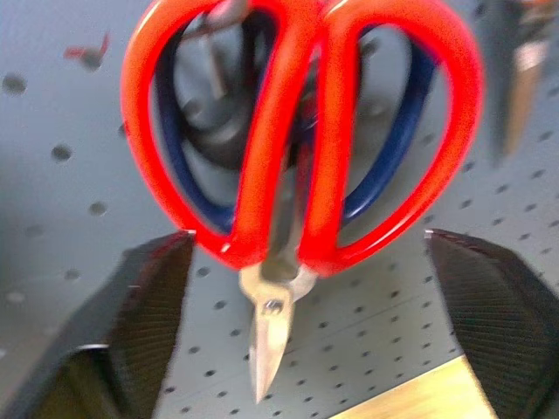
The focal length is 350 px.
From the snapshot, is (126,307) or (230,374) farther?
(230,374)

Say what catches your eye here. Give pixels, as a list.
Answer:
- red scissors (297, 148)

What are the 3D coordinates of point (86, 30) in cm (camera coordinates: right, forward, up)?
(-6.6, 11.7, 6.2)

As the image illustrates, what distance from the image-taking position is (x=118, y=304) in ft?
0.206

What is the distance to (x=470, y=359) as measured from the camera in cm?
8.4

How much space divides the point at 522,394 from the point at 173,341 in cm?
7.5

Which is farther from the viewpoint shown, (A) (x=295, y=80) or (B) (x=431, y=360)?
(B) (x=431, y=360)

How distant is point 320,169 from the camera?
0.090m

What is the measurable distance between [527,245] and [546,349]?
0.217 m

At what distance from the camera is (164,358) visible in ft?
0.254

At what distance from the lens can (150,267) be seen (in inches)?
2.86

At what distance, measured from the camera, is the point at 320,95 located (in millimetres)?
83

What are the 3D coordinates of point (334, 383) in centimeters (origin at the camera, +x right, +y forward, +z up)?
(4.3, 26.9, -13.6)

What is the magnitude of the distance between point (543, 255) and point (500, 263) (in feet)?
0.740

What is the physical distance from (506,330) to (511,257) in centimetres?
1.7

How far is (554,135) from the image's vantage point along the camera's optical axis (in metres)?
0.187

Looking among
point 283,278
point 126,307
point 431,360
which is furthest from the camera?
point 431,360

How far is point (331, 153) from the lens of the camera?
8.7 cm
